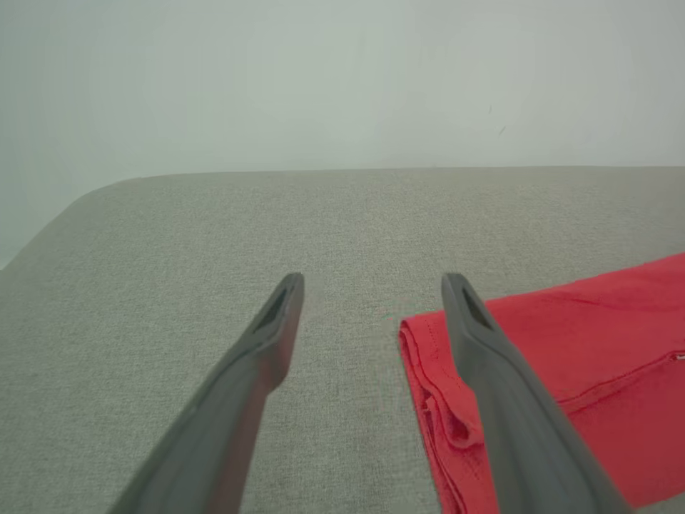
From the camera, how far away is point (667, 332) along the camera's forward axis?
22.8 centimetres

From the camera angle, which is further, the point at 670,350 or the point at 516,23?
the point at 516,23

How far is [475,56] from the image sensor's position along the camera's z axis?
54.0cm

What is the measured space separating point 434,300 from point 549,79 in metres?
0.538

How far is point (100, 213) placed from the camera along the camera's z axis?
0.408 meters

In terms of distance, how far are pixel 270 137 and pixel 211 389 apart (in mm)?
600

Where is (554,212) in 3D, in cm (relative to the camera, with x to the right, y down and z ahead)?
(23.2, -4.9, 36.4)

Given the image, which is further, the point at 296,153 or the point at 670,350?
the point at 296,153

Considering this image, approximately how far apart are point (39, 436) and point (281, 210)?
0.840 feet

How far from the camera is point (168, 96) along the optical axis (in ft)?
1.856

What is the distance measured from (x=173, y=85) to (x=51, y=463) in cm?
53.8

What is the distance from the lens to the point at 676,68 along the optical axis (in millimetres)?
554

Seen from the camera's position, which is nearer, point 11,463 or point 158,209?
point 11,463

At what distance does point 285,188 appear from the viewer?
42.5cm

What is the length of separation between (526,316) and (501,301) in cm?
1.9

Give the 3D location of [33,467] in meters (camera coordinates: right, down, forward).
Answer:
(-0.175, 0.120, 0.201)

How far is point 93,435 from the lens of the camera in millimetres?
213

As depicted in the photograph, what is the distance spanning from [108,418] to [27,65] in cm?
60.8

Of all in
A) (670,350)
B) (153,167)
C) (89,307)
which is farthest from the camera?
(153,167)

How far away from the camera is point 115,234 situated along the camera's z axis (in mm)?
366

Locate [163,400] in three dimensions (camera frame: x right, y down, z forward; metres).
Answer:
(-0.112, 0.089, 0.225)

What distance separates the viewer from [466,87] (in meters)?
0.571

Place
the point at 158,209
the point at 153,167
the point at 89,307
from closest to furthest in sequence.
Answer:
1. the point at 89,307
2. the point at 158,209
3. the point at 153,167
